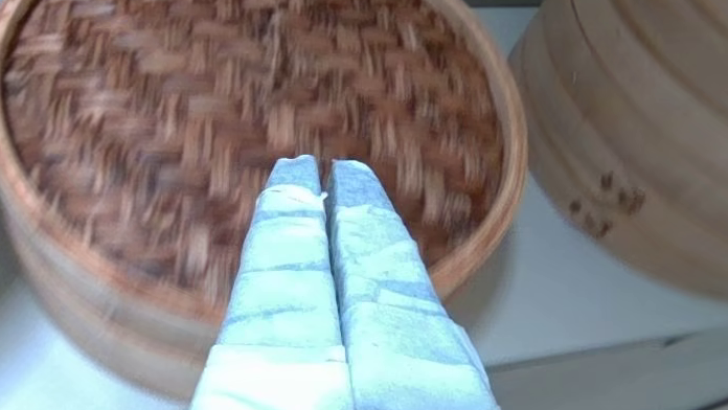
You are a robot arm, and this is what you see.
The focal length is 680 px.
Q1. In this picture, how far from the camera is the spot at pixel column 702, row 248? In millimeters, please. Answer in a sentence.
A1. By my estimate, the spot at pixel column 702, row 248 is 433 mm from the camera.

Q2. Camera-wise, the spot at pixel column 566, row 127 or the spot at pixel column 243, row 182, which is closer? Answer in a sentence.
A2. Looking at the spot at pixel column 566, row 127 and the spot at pixel column 243, row 182, what sits nearer the lens is the spot at pixel column 243, row 182.

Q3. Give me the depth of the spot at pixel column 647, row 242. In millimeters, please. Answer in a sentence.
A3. The distance from the camera to the spot at pixel column 647, row 242 is 441 mm.

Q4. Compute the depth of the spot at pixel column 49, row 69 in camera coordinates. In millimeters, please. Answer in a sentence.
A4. The z-distance from the camera to the spot at pixel column 49, row 69 is 299 mm.

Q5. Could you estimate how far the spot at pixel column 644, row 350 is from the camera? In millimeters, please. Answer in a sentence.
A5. Seen from the camera, the spot at pixel column 644, row 350 lies at a depth of 473 mm.

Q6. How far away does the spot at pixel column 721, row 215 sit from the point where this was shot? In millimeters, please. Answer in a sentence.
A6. The range from the camera to the spot at pixel column 721, row 215 is 410 mm.

